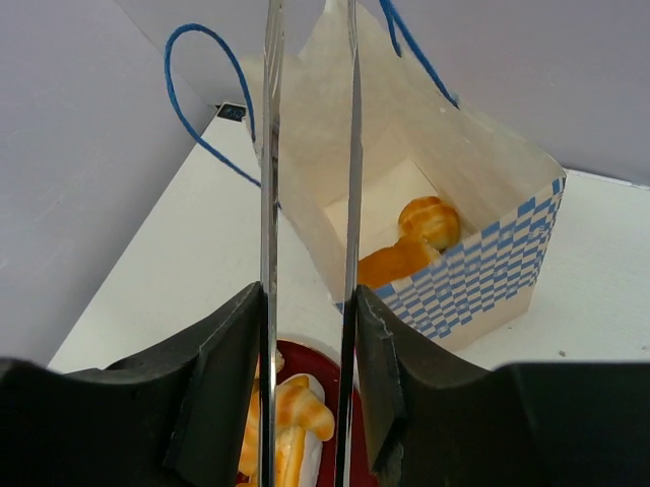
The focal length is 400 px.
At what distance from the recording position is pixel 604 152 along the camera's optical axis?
45.2cm

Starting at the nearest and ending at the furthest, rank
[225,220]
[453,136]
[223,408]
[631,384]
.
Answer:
[631,384], [223,408], [453,136], [225,220]

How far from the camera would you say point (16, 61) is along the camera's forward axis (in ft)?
1.882

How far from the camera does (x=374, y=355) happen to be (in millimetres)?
91

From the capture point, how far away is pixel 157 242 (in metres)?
0.724

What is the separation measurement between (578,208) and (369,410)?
0.485m

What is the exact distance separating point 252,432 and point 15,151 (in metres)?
0.558

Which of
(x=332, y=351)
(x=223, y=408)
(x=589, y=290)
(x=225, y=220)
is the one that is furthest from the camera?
(x=225, y=220)

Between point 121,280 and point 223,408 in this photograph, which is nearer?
point 223,408

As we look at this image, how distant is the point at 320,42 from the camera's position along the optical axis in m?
0.393

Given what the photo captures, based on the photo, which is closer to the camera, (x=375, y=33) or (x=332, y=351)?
(x=375, y=33)

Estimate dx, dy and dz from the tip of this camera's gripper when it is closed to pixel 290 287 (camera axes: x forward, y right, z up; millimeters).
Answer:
(430, -43, -39)

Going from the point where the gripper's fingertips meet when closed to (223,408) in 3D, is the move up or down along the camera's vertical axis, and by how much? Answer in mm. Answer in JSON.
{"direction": "down", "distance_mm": 21}

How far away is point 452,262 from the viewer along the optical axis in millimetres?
263

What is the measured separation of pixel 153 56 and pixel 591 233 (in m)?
0.763

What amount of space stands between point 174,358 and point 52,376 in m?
0.041

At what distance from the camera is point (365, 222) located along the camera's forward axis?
0.561m

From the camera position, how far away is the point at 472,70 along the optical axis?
1.460ft

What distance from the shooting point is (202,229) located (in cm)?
69.5

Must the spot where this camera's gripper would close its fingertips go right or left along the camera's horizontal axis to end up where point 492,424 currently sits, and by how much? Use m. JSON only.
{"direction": "right", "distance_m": 0.021}

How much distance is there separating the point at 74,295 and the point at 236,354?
0.786 m

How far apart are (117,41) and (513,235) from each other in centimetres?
71.8

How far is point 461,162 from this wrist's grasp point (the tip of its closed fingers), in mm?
267

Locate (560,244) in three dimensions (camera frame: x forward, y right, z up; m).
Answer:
(0.465, 0.277, 0.006)

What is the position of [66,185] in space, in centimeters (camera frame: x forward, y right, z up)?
(67.6, -44.4, 11.1)

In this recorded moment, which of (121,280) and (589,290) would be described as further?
(121,280)

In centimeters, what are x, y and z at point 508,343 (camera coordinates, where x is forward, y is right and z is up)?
(44.3, 20.5, -10.5)
